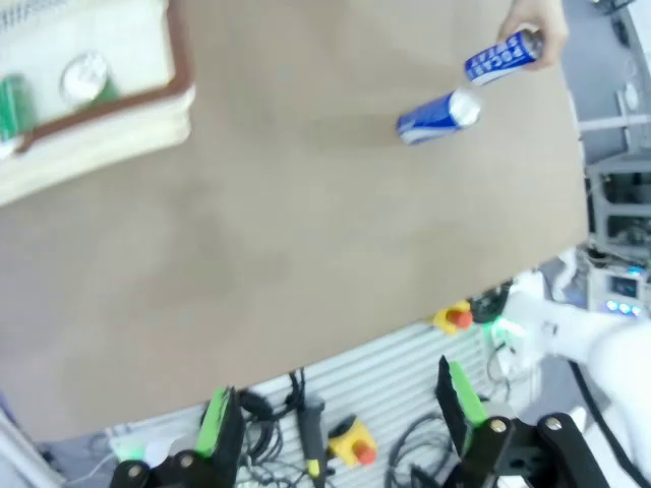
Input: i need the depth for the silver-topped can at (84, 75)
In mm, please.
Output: Somewhere near 361 millimeters.
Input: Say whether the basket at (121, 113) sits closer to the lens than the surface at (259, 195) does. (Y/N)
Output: Y
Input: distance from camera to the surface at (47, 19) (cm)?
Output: About 32.4 centimeters.
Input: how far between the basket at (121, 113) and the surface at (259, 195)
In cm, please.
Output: Around 24.5 centimeters.
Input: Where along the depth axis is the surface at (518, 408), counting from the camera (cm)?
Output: The depth is 91.1 centimeters.
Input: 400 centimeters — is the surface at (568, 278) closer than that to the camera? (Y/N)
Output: Y
